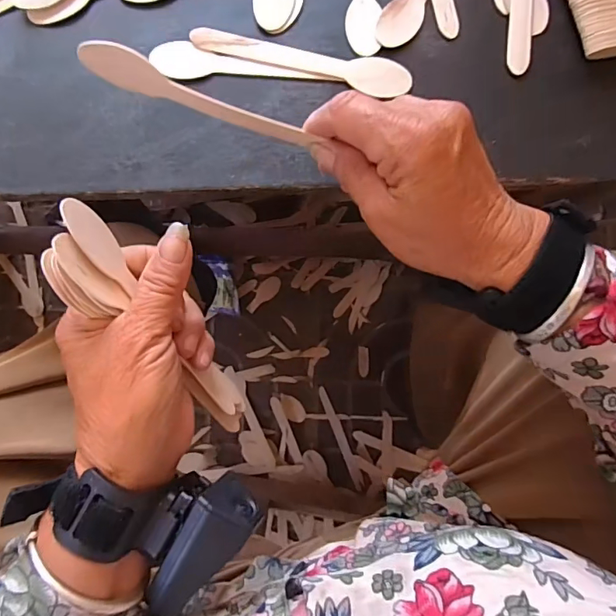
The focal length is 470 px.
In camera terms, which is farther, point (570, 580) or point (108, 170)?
point (108, 170)

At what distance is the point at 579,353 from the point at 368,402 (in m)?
0.50

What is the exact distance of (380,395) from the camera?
72.9cm

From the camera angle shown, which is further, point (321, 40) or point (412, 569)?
point (321, 40)

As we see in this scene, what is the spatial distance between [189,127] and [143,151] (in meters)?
0.04

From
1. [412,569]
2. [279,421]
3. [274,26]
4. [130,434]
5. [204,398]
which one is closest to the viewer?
[130,434]

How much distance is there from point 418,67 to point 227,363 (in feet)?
1.65

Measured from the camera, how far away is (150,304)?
0.23 metres

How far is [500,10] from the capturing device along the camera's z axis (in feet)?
1.11

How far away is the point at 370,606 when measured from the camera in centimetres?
22.7

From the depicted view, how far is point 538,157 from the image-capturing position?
33.0cm

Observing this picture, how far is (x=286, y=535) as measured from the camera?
0.70 metres

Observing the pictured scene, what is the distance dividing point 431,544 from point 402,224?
0.542ft

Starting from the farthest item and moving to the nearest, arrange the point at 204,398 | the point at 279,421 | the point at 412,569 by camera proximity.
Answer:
the point at 279,421
the point at 204,398
the point at 412,569

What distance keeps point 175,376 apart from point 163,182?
0.15 m

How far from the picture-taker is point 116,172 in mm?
304

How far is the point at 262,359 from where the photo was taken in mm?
722

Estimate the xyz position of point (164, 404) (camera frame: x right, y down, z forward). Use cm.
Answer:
(-6.9, 4.5, 22.2)

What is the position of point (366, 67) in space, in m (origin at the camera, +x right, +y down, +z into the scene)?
(0.040, -0.169, 0.323)

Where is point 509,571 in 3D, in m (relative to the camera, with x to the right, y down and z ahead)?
(0.090, 0.119, 0.232)

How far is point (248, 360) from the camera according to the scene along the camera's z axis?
0.72 metres

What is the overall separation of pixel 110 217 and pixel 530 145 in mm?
388

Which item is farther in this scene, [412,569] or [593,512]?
[593,512]
